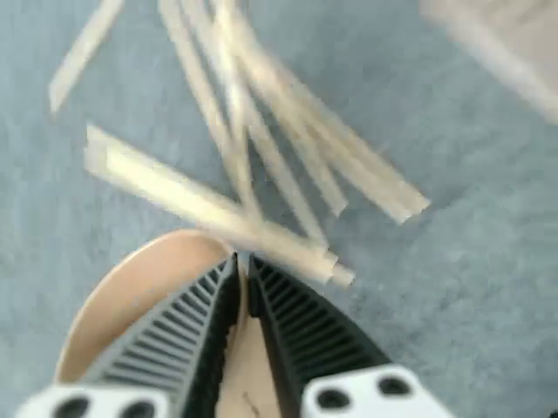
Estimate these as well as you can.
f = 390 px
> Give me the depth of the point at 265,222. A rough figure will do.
I'd estimate 281 millimetres.
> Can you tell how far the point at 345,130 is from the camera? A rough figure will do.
The depth is 279 millimetres.
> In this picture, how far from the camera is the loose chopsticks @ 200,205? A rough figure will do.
Depth: 281 millimetres.
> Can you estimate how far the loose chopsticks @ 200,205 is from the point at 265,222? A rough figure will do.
Roughly 48 millimetres in a straight line.
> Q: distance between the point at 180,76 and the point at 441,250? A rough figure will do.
Looks like 222 millimetres.
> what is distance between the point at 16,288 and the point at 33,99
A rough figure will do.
About 136 millimetres.
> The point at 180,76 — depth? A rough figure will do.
279 millimetres.
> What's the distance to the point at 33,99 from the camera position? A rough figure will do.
About 282 millimetres.
